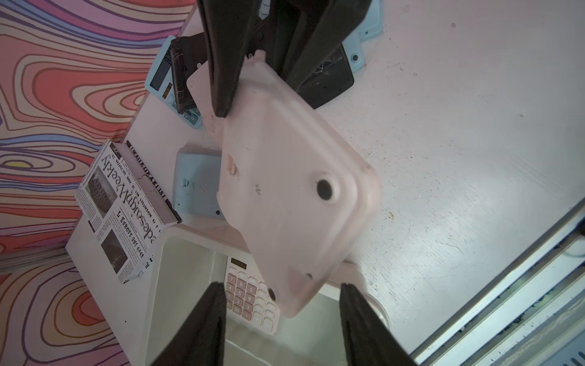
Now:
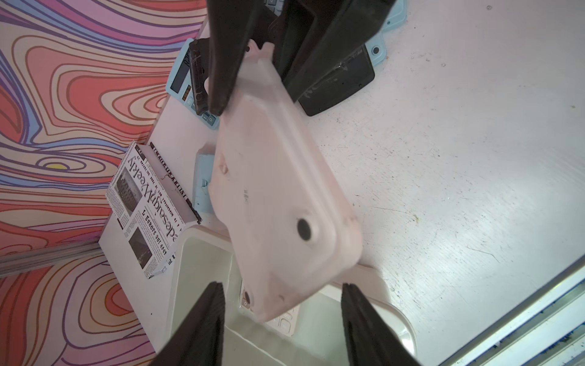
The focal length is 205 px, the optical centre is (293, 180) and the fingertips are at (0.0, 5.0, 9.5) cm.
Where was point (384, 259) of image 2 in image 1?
[362, 254]
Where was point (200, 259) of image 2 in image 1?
[181, 260]
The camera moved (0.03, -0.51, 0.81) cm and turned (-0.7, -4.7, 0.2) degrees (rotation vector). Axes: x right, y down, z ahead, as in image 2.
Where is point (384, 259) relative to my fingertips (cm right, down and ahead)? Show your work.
In image 1: (362, 254)
Lens distortion: small
Corrected for the turn = (362, 254) rotated by (0.7, 4.7, -0.2) degrees = (381, 253)
Shift in y = 253 - 259 = -6 px, too small to triangulate
Depth ≈ 31.0 cm
Right of the camera ≈ 13.7 cm
Down from the camera ≈ 11.2 cm
Offset = (right, down, depth) - fingertips = (13.7, 11.2, 31.0) - (0.0, 5.0, 9.5) = (13.7, 6.2, 21.5) cm
If I closed now, would that point be between the fingertips? no
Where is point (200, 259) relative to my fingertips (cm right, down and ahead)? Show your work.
In image 1: (181, 260)
Lens distortion: small
Corrected for the turn = (181, 260) rotated by (0.7, 4.7, -0.2) degrees = (203, 254)
Shift in y = 254 - 259 = -5 px, too small to triangulate
Depth ≈ 29.2 cm
Right of the camera ≈ -13.4 cm
Down from the camera ≈ 10.6 cm
Offset = (right, down, depth) - fingertips = (-13.4, 10.6, 29.2) - (0.0, 5.0, 9.5) = (-13.4, 5.6, 19.7) cm
If I closed now, would that point be between the fingertips? no
